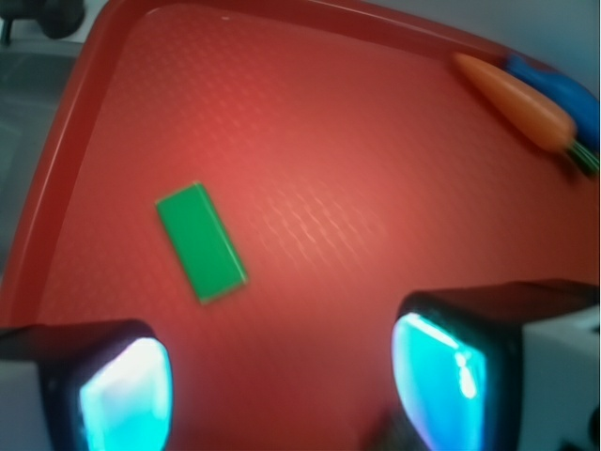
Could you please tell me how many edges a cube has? Twelve edges
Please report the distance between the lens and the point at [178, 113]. The depth at the point at [178, 113] is 8.1 inches.
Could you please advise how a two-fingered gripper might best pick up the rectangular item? Grip it across its narrower sides.
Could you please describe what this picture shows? A gripper with glowing blue-lit fingertips is held over a red tray containing a green rectangular block, a toy-like carrot and a blue object, with a dark blurry item near the bottom edge.
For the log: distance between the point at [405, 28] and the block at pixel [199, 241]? Going straight from the point at [405, 28] to the block at pixel [199, 241] covers 8.3 inches.
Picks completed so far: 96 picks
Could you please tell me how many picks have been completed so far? 96 picks
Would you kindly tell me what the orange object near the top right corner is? A carrot, possibly a toy.
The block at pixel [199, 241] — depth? The block at pixel [199, 241] is at a depth of 7.3 inches.
